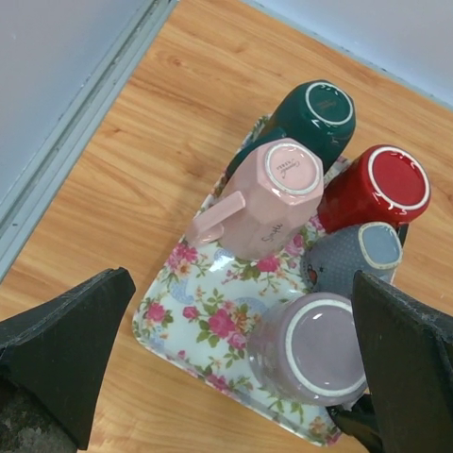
**Question:** In image coordinates, is the handle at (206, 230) located right or left of the red mug?
**Answer:** Left

**Question:** What 3D move in camera directions (left/right, up/down, forward/back) takes the handle at (206, 230) to the position of the floral tray at (210, 294)? (Unit: millimetres) Roughly is fine.
**Answer:** 4 millimetres right; 60 millimetres down; 4 millimetres forward

**Question:** vertically in the picture, does the floral tray at (210, 294) go down or up to reach the red mug?
**Answer:** Up

